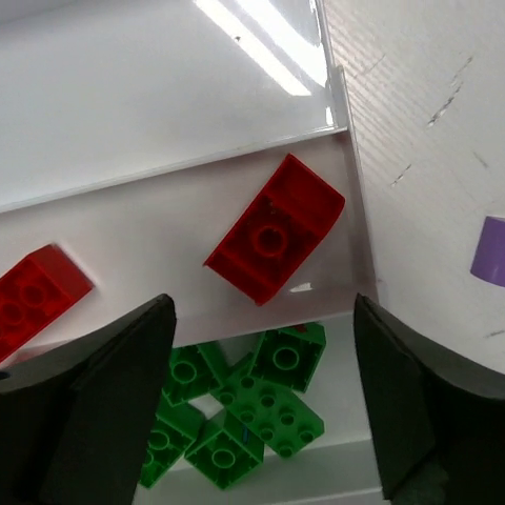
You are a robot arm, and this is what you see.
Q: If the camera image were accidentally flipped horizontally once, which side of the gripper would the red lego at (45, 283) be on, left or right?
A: right
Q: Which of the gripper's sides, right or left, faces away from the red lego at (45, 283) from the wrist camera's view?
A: right
